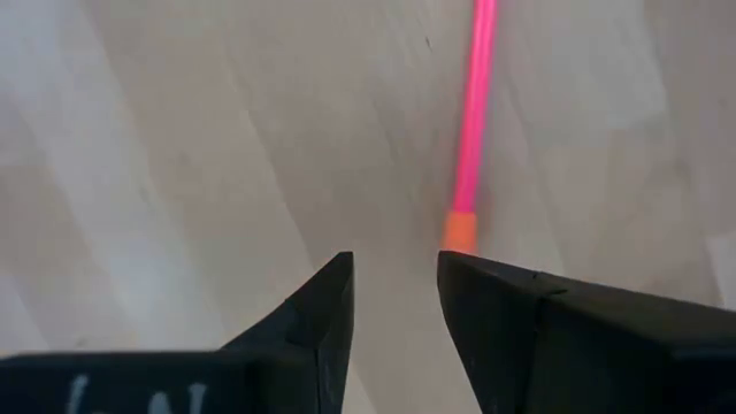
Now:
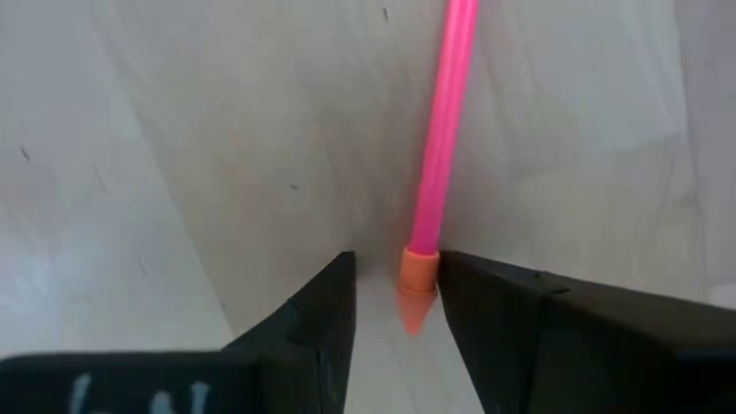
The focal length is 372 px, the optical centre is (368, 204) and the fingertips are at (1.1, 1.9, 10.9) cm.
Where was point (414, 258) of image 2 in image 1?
[455, 220]
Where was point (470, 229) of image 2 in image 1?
[498, 203]
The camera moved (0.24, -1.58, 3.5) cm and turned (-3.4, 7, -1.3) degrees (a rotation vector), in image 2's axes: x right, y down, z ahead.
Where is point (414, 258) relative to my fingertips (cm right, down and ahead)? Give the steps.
In image 1: (455, 220)
Lens distortion: small
Without the rotation = (455, 220) rotated by (3.4, -7, 1.3) degrees = (408, 199)
Disparity in y = 199 - 258 = -59 px
Pixels from centre = 199 - 204 = -5 px
Depth = (focal length * move down - pixels from centre * move ahead) / disparity = (372 * (-1.58) - (-5) * 3.5) / (-59) = (-587.76 - (-17.5)) / (-59) = -570.26 / (-59) = 9.7 cm
Right of the camera = (x - centre x) * depth / focal length = (414 - 368) * 9.7 / 372 = 1.2 cm
Down from the camera = (y - centre y) * depth / focal length = (258 - 204) * 9.7 / 372 = 1.4 cm
From the fingertips = (right, down, depth) - fingertips = (1.2, 1.4, 9.7) - (1.1, 1.9, 10.9) = (0.1, -0.5, -1.2) cm
If I closed now, would that point be between the fingertips? yes
